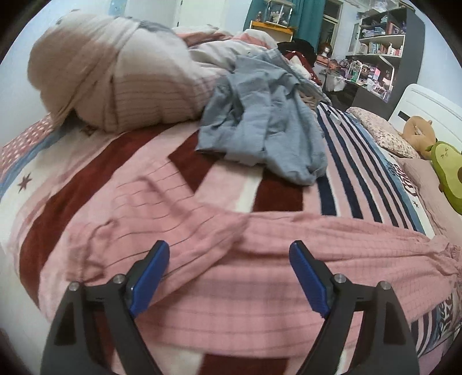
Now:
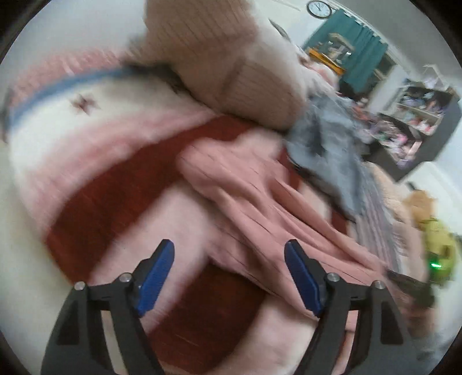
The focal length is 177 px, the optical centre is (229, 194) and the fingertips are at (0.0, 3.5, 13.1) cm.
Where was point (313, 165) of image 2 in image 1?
[215, 141]
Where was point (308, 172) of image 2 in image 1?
[215, 151]
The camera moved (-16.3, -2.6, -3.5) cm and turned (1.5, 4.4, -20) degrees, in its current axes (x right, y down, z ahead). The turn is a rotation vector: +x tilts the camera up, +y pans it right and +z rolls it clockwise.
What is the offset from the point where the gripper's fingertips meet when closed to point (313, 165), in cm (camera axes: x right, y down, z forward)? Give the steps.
Match in image 1: (215, 141)
Lens distortion: too large to triangulate
Depth by eye ~ 29.5 cm
Right of the camera ~ 15.2 cm
Down from the camera ~ -5.3 cm
Offset = (right, down, depth) - fingertips = (15.2, -5.3, 29.5) - (0.0, 3.5, 13.1) = (15.2, -8.8, 16.4) cm
Would closing now pinch that exact spot? no
